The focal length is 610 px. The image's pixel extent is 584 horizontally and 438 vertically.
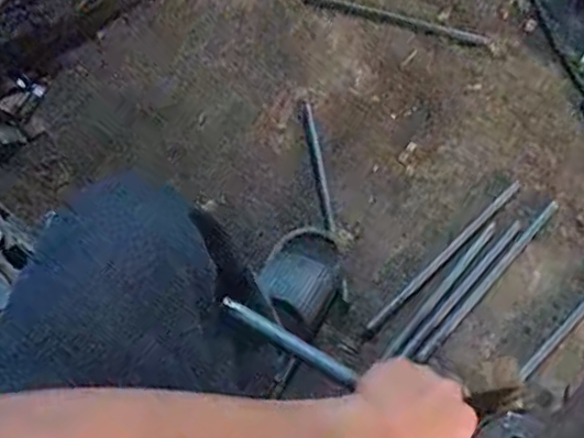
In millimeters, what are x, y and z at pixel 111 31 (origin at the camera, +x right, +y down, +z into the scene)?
(-302, -315, 1041)

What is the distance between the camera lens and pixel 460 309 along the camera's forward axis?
871 mm

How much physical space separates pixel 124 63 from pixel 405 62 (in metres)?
0.471

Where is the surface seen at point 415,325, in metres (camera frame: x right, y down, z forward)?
(0.175, 0.151, 0.860)

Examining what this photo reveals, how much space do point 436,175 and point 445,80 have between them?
183 mm

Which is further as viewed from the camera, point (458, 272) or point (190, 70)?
point (190, 70)

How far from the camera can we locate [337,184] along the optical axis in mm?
949

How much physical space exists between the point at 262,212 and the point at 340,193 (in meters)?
0.126

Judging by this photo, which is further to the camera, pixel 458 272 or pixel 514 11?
pixel 514 11

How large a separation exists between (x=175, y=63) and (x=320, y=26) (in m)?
0.255

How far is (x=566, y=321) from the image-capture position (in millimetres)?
870

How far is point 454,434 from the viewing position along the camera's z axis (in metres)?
0.434

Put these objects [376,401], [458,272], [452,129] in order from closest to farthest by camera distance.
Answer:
[376,401]
[458,272]
[452,129]

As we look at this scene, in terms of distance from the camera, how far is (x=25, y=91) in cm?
97.6

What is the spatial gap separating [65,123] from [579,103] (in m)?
0.844

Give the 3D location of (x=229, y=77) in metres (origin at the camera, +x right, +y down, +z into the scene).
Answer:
(-0.103, -0.233, 1.013)

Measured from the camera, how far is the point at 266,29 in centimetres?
103.7

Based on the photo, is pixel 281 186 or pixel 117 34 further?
pixel 117 34

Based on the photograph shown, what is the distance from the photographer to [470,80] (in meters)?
1.028

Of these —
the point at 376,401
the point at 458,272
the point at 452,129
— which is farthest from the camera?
the point at 452,129

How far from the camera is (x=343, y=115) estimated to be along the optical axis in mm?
1008

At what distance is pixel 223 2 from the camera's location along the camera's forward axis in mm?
1060

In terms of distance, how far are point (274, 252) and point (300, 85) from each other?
306mm
